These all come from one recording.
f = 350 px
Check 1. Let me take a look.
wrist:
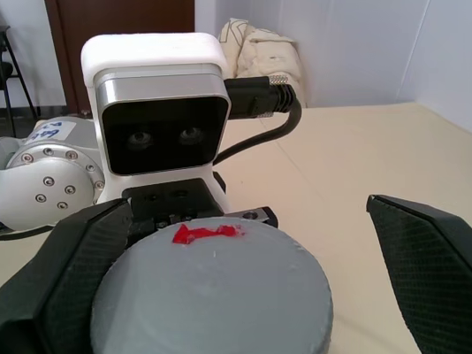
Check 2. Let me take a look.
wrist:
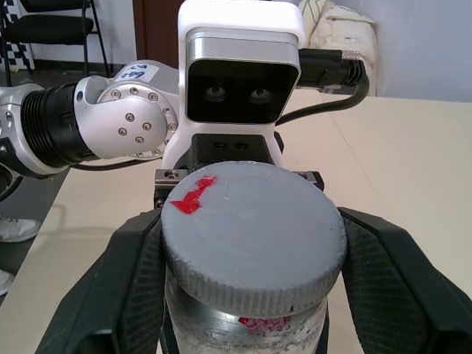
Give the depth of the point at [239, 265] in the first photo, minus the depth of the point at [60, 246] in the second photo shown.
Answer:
-25.6 cm
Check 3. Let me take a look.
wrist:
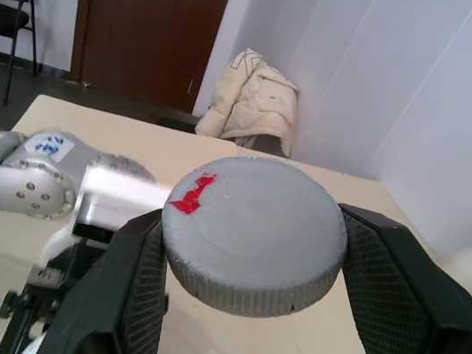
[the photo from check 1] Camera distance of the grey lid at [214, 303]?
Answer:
about 6.9 cm
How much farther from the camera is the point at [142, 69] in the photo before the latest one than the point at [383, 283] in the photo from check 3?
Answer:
14.5 cm
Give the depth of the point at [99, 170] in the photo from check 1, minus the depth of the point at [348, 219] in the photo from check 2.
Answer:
10.7 cm
